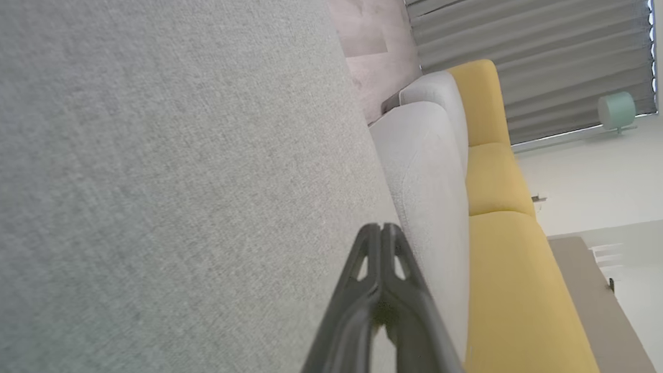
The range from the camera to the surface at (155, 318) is 13.4 centimeters.
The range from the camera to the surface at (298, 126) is 25.0 centimeters.
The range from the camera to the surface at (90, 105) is 13.3 centimeters.
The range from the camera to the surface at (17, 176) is 11.1 centimeters.
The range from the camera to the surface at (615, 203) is 180.3 centimeters.
